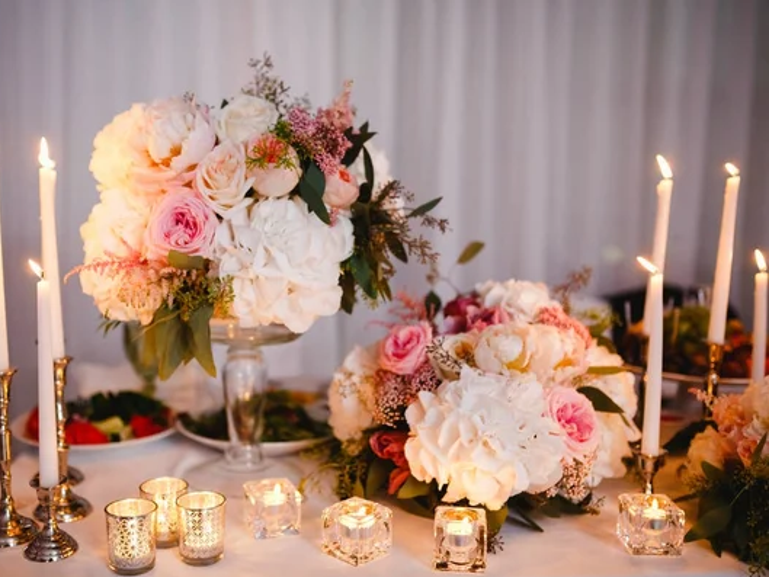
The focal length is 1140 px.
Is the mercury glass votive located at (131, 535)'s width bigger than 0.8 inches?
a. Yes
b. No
a. Yes
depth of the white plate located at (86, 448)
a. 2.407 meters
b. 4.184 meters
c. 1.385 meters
c. 1.385 meters
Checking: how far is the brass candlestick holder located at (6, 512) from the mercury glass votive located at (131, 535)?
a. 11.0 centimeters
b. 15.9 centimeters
b. 15.9 centimeters
